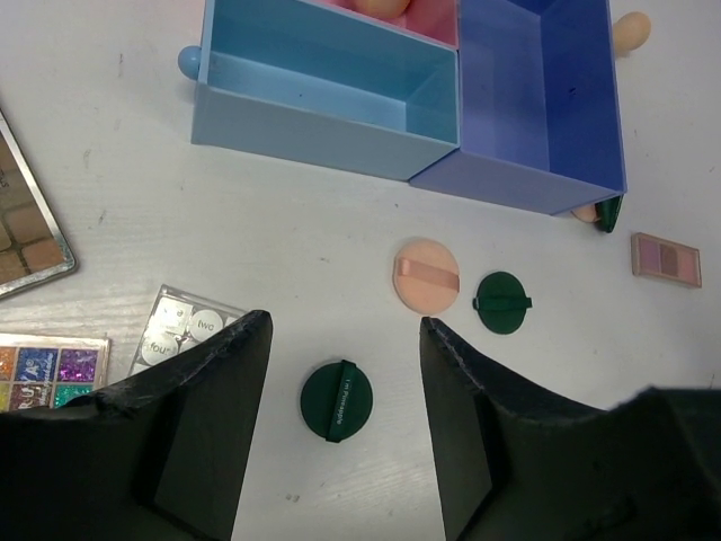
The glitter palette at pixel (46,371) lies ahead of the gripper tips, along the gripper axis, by 1 in.
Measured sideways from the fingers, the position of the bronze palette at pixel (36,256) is 7 in left.
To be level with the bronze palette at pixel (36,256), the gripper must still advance 3 in.
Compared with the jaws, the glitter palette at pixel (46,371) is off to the left.
